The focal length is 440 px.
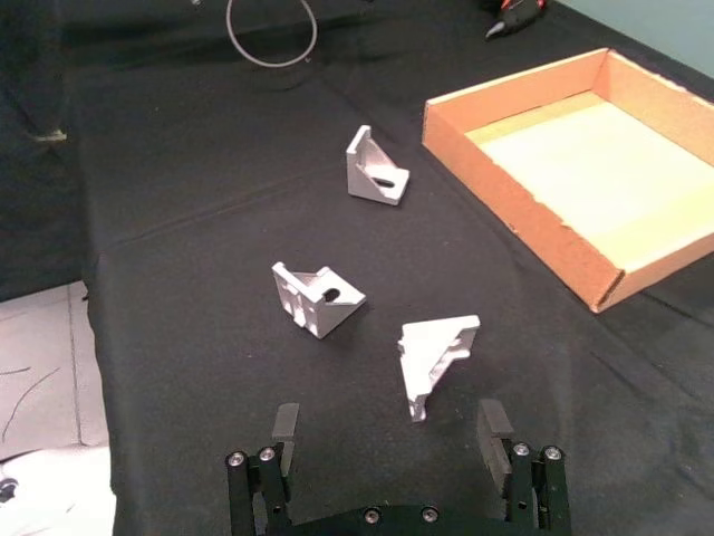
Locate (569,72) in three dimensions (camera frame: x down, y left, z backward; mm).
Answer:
(-181, -196, -400)

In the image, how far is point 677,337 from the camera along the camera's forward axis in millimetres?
262

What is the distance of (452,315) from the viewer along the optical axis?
27.0 centimetres

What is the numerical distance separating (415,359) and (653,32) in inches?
20.52

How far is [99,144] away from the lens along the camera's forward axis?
0.376 meters

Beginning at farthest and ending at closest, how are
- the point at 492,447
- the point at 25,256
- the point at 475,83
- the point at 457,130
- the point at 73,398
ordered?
the point at 25,256 → the point at 73,398 → the point at 475,83 → the point at 457,130 → the point at 492,447

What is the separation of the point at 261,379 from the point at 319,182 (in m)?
0.166

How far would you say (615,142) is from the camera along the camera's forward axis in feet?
1.248

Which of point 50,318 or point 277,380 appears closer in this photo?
point 277,380

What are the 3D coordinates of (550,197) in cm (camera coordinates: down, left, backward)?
(-5.5, -14.9, -33.5)

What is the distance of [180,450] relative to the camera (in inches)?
8.69

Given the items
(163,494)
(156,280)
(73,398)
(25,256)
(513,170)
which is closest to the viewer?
(163,494)

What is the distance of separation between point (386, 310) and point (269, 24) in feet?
1.391

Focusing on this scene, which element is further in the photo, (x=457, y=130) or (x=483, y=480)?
(x=457, y=130)

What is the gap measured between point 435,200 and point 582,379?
15.9 cm

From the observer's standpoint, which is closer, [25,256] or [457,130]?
[457,130]

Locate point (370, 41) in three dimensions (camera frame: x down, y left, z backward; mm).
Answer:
(-259, -17, -499)

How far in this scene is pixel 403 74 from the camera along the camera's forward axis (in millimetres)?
453

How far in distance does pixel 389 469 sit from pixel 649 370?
0.524 feet

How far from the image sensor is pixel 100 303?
278 millimetres

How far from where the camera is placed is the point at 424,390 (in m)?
0.209

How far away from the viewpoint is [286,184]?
13.53 inches

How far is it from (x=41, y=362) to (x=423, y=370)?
1201 mm
